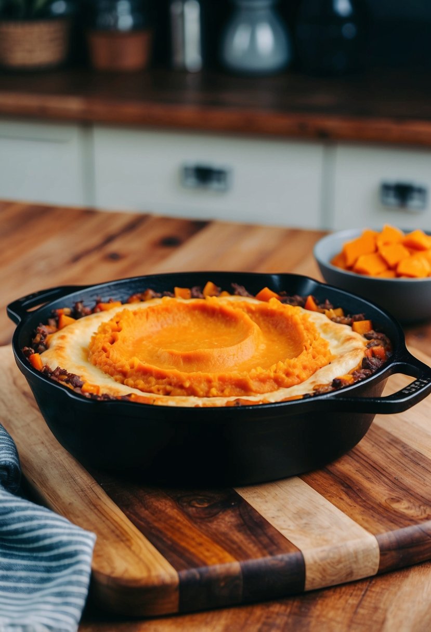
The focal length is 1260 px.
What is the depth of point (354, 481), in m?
0.843
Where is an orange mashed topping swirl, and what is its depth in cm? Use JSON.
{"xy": [210, 347], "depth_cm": 89.1}
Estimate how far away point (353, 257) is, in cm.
105.6
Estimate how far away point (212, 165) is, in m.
1.757
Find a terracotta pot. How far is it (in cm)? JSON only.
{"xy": [119, 50], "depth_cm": 204.7}
